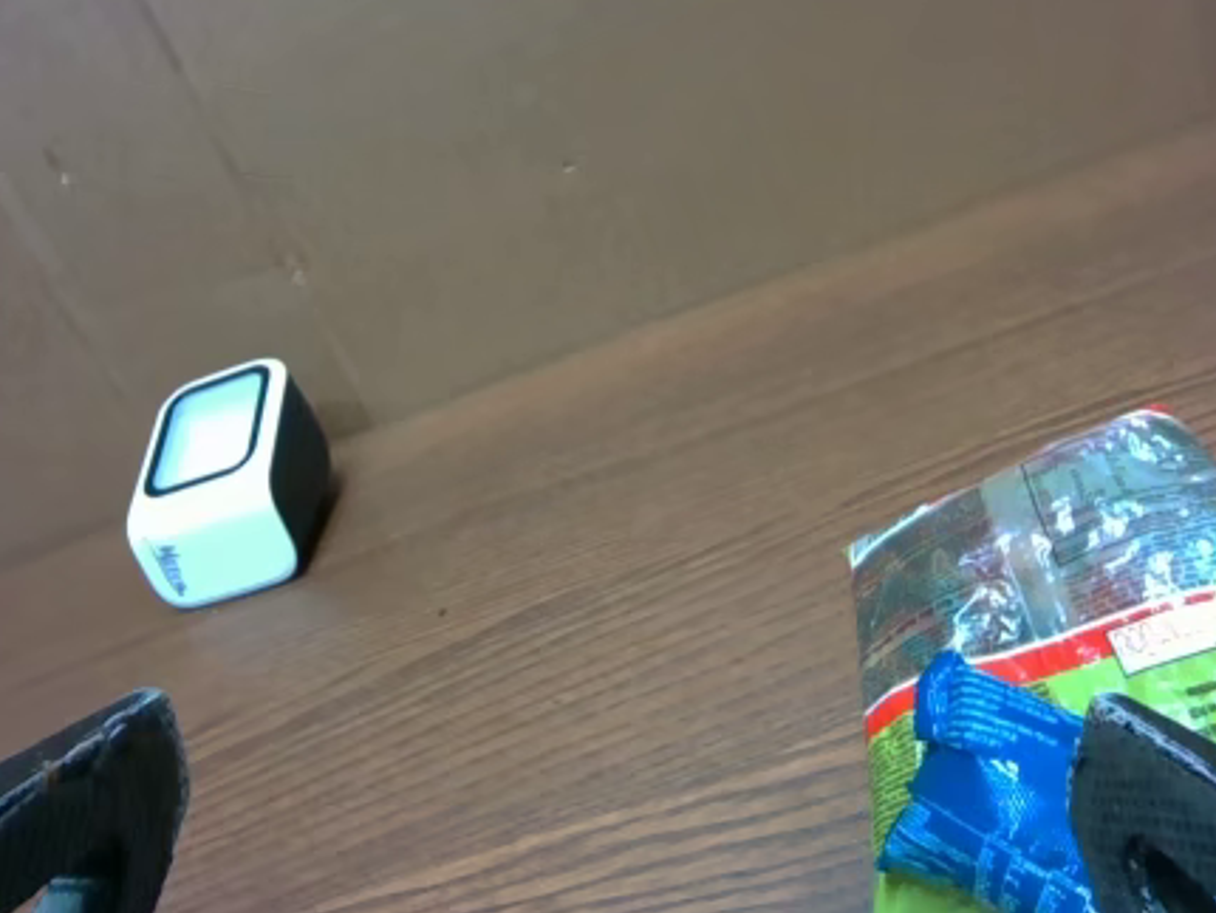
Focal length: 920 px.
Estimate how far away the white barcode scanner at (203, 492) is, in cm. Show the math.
Real size ≈ 11.6 cm
Endpoints: (127, 518), (329, 450)
Size in pixels = √((329 − 127)² + (518 − 450)²) = 213 px
Depth = focal length × real size / size in pixels = 920 × 11.6 / 213 = 50.1 cm
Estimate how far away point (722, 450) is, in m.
0.469
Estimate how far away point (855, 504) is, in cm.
39.6
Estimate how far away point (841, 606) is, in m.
0.348
